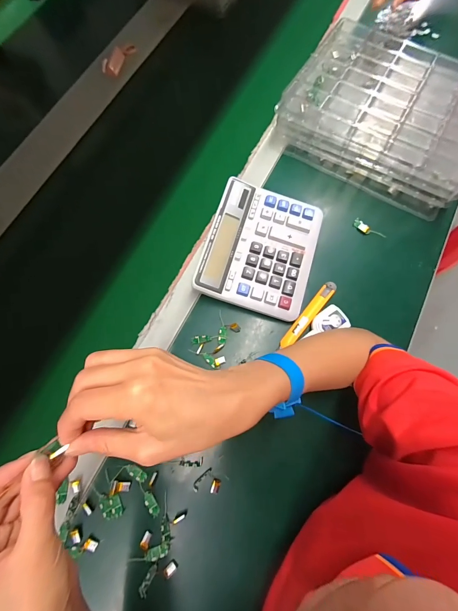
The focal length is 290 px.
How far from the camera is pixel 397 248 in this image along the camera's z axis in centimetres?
44.8

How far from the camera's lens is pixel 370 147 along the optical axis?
0.440 meters

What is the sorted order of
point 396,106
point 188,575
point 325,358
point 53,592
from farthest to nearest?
point 396,106, point 188,575, point 325,358, point 53,592

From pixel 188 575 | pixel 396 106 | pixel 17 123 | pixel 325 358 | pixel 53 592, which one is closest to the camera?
pixel 53 592

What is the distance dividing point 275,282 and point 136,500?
1.085ft

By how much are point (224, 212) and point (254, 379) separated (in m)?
0.278

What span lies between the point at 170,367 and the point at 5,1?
1.016 m

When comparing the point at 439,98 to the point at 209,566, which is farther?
the point at 439,98

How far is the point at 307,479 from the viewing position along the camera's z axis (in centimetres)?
36.3

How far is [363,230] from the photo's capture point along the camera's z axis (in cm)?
46.2

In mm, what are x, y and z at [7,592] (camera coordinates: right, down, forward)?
(-132, 171, 174)

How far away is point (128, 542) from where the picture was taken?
0.346 m

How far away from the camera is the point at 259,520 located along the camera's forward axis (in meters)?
0.356

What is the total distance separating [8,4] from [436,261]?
108.7 cm

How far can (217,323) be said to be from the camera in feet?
1.392

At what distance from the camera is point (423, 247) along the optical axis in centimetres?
44.8

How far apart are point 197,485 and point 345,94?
2.001 feet

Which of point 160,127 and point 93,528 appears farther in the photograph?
point 160,127

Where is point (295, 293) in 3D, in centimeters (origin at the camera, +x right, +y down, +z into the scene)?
(9.5, -1.8, 41.8)

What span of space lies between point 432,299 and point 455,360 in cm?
23.7

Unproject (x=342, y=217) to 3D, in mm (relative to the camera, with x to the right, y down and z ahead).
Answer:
(186, -145, 478)

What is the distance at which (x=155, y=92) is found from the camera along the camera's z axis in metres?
0.924

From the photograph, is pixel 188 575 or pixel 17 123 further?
pixel 17 123
